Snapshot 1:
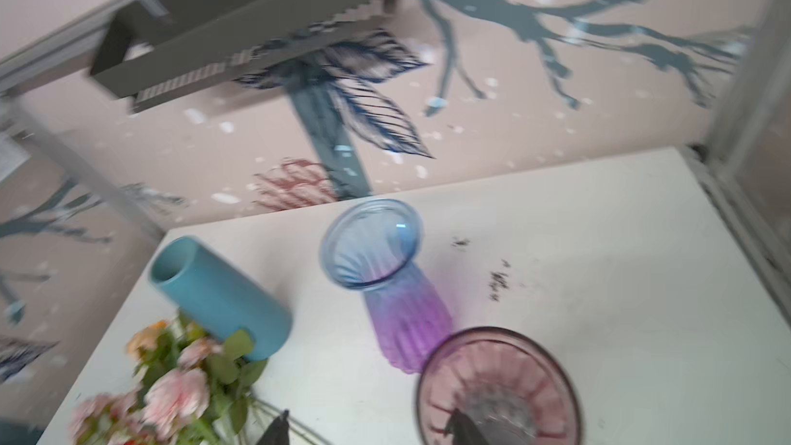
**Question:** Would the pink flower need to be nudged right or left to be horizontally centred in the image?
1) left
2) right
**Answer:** 2

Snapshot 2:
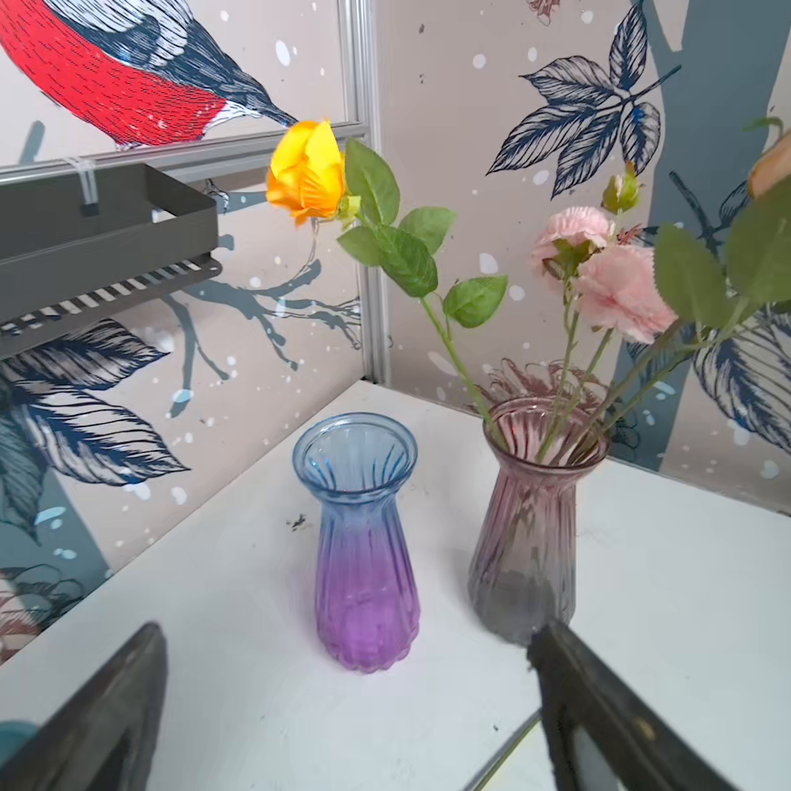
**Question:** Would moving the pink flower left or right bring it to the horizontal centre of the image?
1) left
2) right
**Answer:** 1

